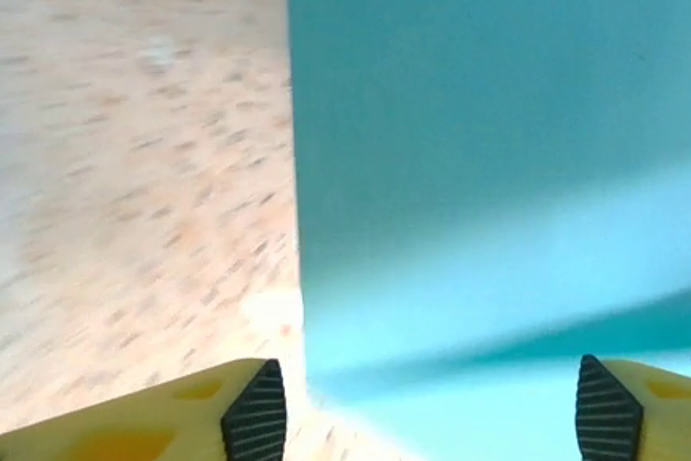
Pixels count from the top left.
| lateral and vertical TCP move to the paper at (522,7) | 21 millimetres to the right; 39 millimetres up |
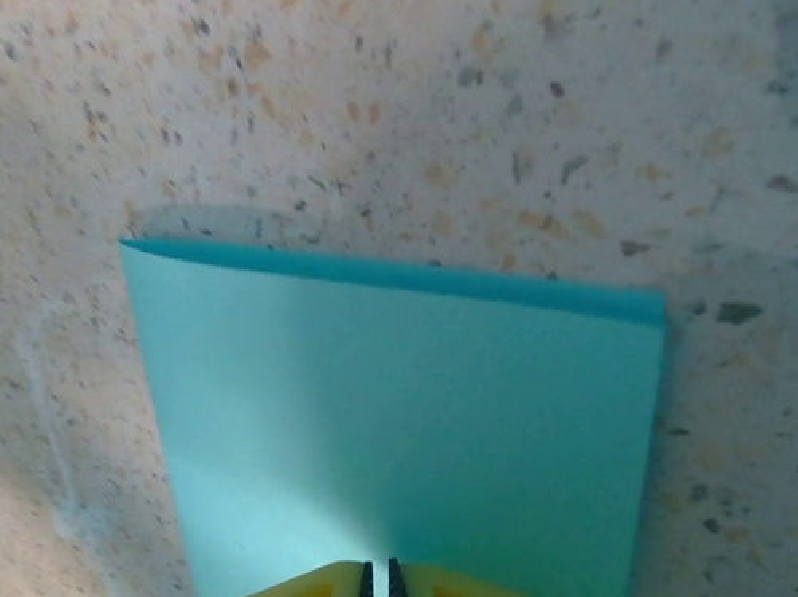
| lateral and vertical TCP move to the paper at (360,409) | 3 millimetres to the left; 23 millimetres up |
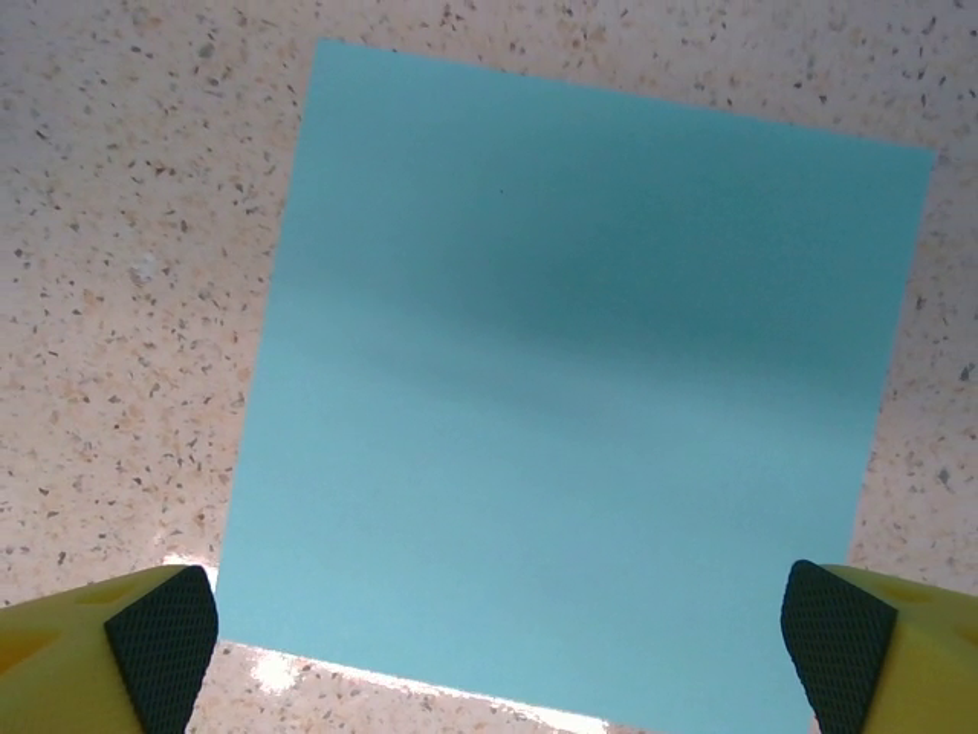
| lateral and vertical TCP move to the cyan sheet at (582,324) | 26 millimetres to the right; 5 millimetres up |
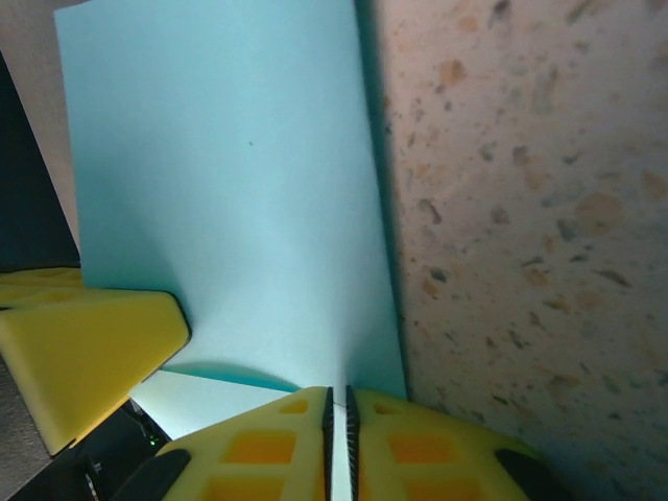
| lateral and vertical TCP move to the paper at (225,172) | 25 millimetres to the left; 49 millimetres up |
